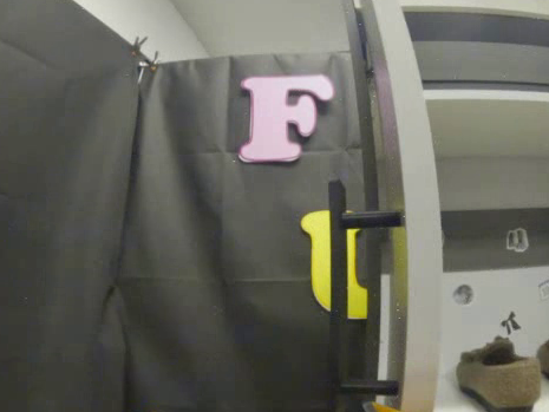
The camera sees point (124,409) at a depth of 0.897 meters.
As far as I can tell, point (387,242) is 0.434 meters from the camera.
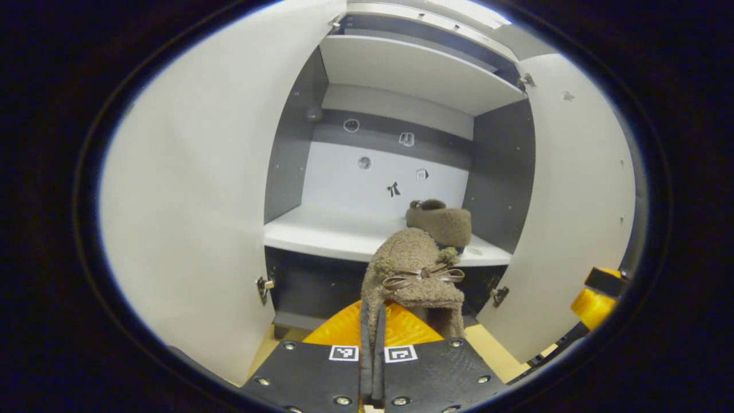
The camera sees point (407,301) at a depth of 0.109 meters.
As far as I can tell, point (371,325) is 0.094 meters from the camera.
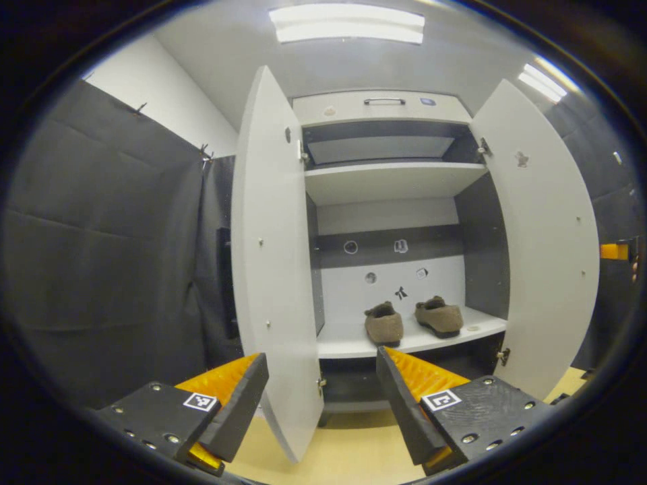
The camera sees point (227,210) at a depth of 1.158 meters.
As far as I can tell, point (455,158) is 0.591 meters from the camera.
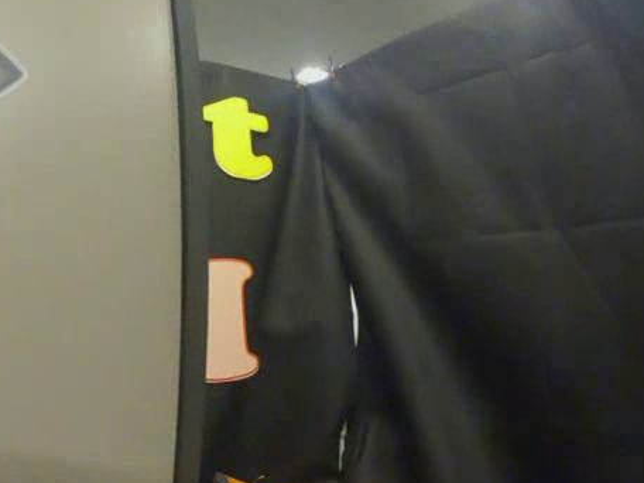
The camera sees point (236,455) at a depth of 0.927 meters.
As far as I can tell, point (439,173) is 0.964 meters from the camera.
